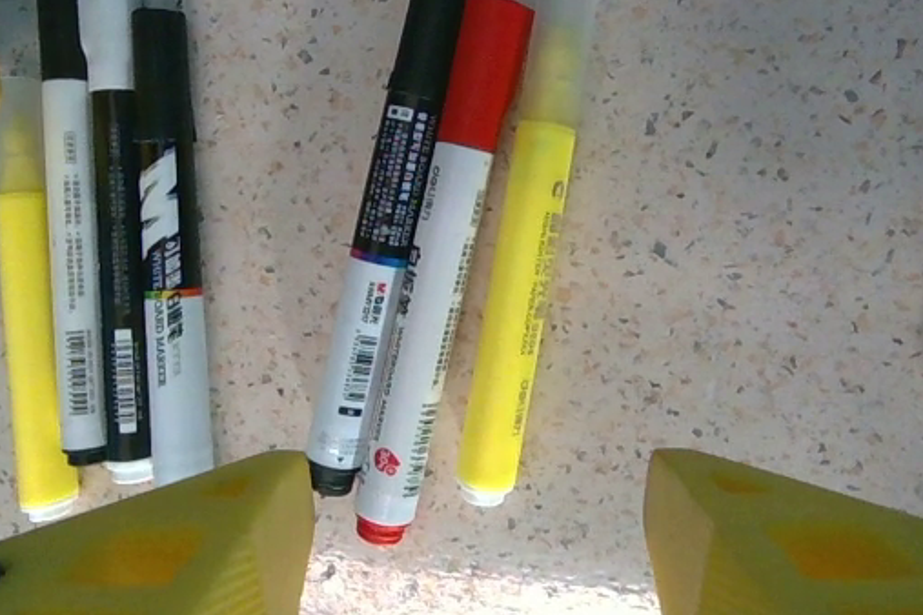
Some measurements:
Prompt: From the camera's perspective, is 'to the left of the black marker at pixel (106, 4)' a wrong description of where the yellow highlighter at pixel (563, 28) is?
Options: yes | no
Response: yes

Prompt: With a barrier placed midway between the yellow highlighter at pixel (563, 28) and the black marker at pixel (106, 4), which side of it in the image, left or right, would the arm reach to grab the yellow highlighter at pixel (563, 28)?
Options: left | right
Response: right

